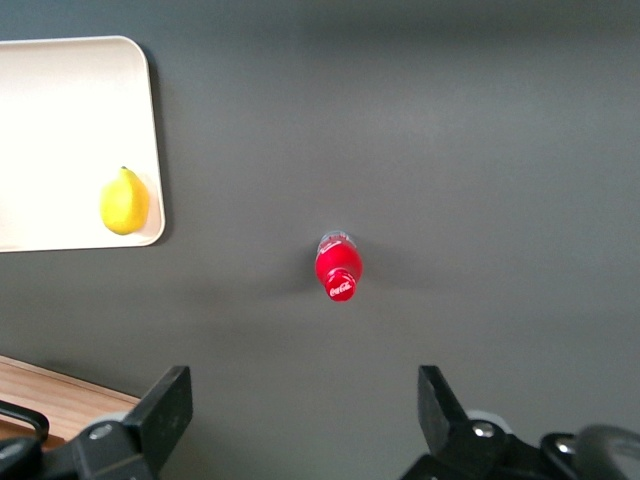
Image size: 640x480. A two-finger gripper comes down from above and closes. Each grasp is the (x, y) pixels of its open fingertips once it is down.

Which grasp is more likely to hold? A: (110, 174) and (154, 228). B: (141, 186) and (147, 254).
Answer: A

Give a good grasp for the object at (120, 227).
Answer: [[124, 166], [132, 235]]

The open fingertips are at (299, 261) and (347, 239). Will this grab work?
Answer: No

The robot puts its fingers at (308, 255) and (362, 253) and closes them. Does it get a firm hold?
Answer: No

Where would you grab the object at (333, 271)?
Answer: [[310, 276], [363, 270]]

